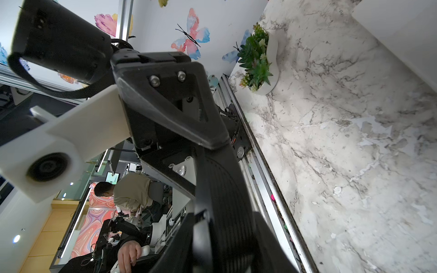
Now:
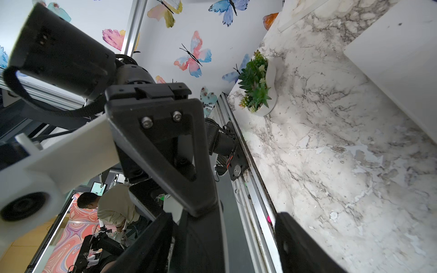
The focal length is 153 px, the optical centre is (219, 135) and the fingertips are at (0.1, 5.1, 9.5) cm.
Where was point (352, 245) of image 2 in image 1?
[355, 217]
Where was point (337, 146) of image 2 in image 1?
[342, 120]
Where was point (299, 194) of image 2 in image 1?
[302, 171]
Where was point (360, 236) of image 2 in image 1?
[364, 209]
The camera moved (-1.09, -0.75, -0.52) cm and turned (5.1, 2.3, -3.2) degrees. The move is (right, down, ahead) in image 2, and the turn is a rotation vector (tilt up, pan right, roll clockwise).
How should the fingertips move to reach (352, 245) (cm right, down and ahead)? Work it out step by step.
Same point in image 1: (355, 217)
Lens distortion: small
Corrected for the turn = (355, 217) rotated by (-5.1, -2.3, 3.2) degrees = (346, 240)
Disparity in x = 346 - 352 = -6 px, too small to triangulate
Depth by eye: about 19.6 cm
Right of the camera: about 17.1 cm
Down from the camera: about 13.2 cm
From the fingertips = (right, down, depth) - fingertips = (17.1, 13.2, 19.6) - (0.1, 5.1, 9.5) = (17.0, 8.1, 10.1) cm
If I closed now, would that point be between the fingertips? no
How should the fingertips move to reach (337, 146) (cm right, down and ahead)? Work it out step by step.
Same point in image 1: (342, 120)
Lens distortion: small
Corrected for the turn = (342, 120) rotated by (-5.1, -2.3, 3.2) degrees = (332, 140)
Disparity in y = 140 - 146 = -6 px, too small to triangulate
Depth by eye: about 24.4 cm
Right of the camera: about 18.9 cm
Down from the camera: about 1.6 cm
From the fingertips = (right, down, depth) - fingertips = (18.9, 1.6, 24.4) - (0.1, 5.1, 9.5) = (18.8, -3.5, 14.9) cm
If I closed now, would that point be between the fingertips? no
